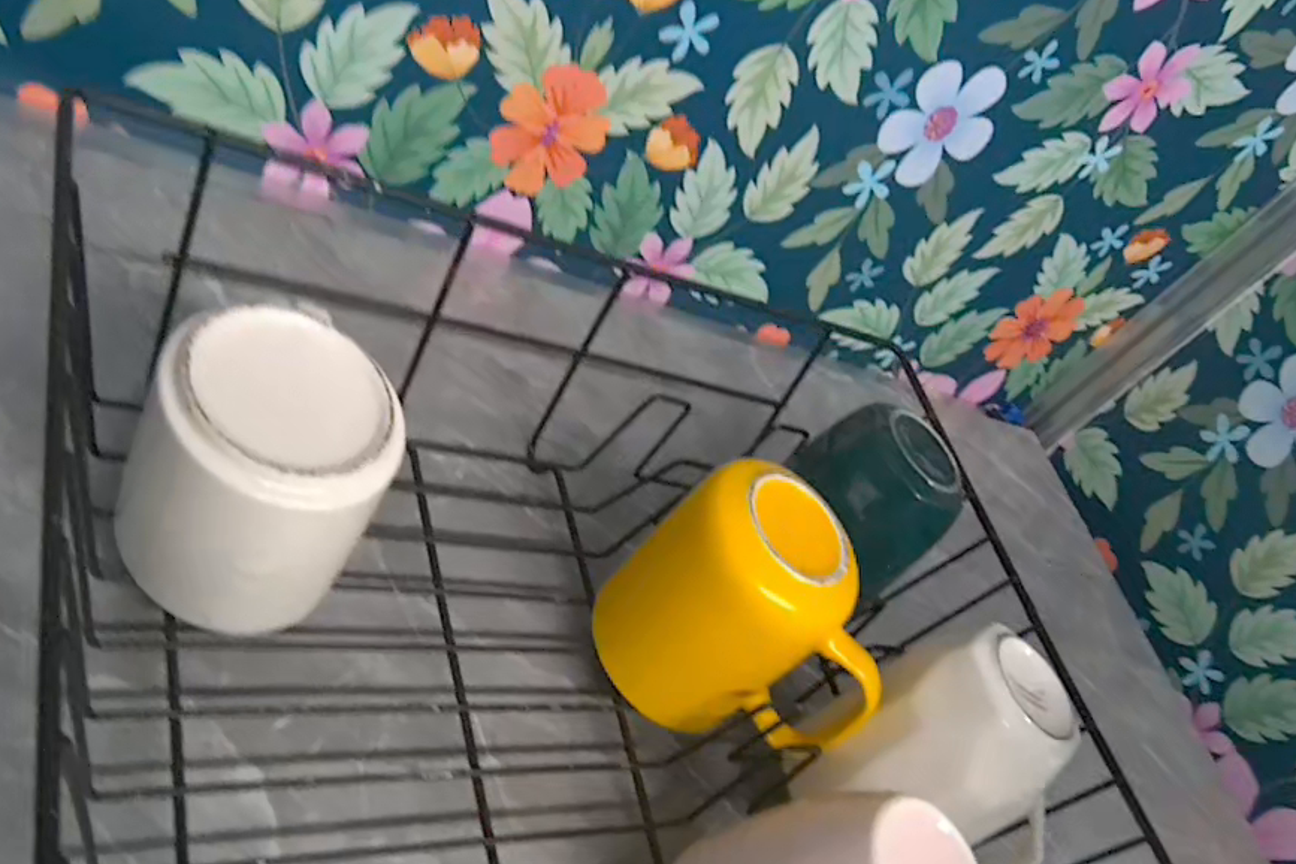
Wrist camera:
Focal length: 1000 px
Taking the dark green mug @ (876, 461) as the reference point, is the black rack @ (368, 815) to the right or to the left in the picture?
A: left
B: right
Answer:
A
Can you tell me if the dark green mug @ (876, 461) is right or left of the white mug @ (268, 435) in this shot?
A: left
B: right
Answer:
B
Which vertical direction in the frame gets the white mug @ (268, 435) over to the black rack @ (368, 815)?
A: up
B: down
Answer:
B
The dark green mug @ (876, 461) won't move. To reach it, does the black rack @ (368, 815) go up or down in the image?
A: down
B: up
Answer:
B
